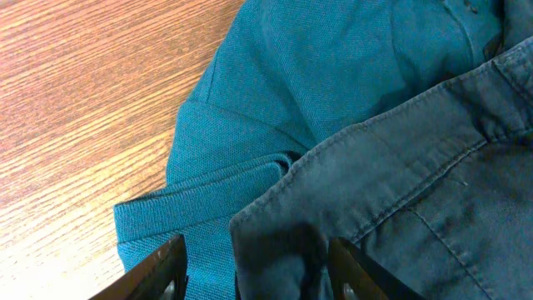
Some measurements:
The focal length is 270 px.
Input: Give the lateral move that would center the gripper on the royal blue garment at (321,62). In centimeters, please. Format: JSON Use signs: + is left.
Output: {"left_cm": -3.1}
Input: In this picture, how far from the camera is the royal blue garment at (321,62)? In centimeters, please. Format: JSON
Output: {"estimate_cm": 14.8}
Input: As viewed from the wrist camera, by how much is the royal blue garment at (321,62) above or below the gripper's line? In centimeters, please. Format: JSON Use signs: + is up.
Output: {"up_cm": 5.3}
